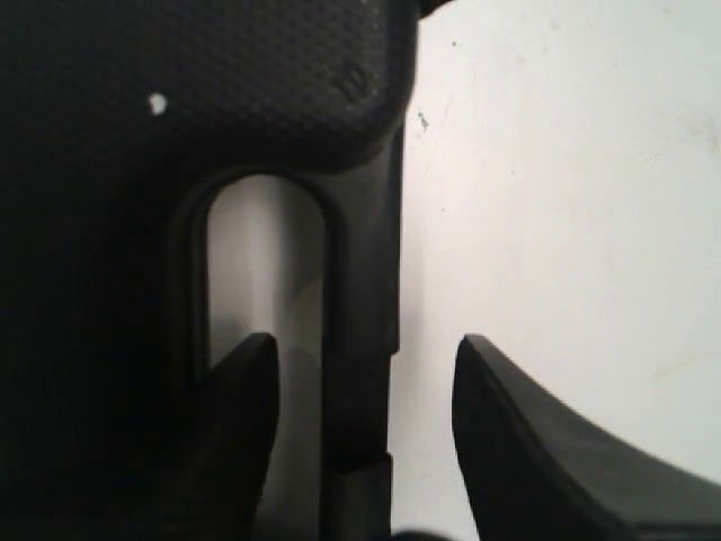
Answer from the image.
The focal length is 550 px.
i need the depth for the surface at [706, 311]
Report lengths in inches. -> 6.4
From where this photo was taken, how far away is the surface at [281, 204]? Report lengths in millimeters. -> 138
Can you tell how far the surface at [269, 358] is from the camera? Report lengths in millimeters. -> 109
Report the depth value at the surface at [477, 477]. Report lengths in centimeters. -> 10.2
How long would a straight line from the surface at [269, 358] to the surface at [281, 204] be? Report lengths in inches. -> 1.7
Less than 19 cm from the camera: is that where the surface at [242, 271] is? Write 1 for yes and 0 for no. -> 1
